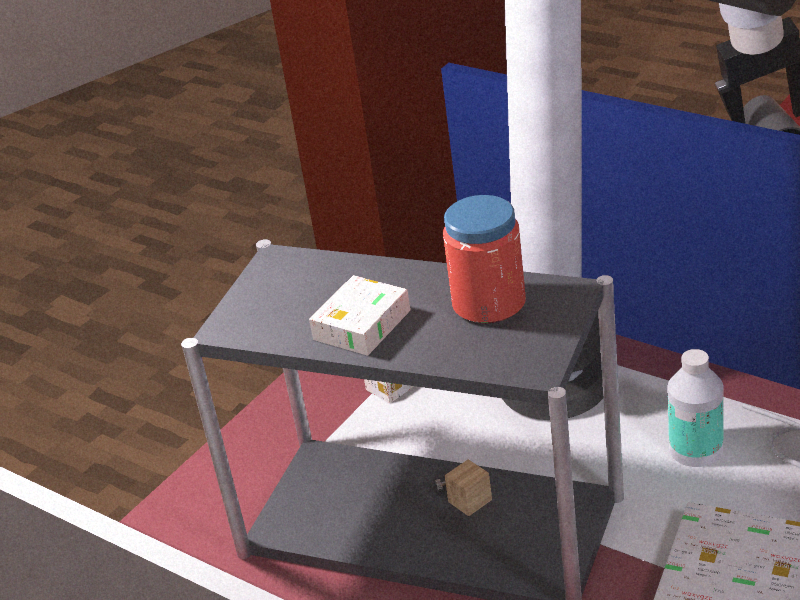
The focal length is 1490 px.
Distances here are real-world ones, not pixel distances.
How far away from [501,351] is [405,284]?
0.534 ft

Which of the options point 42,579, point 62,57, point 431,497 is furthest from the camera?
point 62,57

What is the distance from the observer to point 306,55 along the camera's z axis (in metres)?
2.721

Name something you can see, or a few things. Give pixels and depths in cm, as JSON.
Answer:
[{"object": "box", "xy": [360, 315], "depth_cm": 150.3}, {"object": "jar", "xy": [484, 259], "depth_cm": 146.0}]

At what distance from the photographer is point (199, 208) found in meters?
3.676

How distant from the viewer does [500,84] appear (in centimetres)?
209.8

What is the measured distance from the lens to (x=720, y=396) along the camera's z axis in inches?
67.21

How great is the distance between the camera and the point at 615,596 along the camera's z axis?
160.8 cm

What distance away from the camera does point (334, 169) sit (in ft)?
9.347

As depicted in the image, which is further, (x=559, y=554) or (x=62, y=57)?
(x=62, y=57)

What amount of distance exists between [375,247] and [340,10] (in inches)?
19.85

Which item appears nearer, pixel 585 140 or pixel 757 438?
pixel 757 438

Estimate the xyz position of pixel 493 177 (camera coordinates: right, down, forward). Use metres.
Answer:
(0.138, -0.181, 2.205)

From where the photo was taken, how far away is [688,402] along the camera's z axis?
170.0 centimetres

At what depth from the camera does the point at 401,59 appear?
277.3 cm

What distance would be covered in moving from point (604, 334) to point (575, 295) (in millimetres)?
72

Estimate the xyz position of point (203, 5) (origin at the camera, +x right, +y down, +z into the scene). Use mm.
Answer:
(-586, -878, 4442)

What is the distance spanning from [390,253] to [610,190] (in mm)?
887
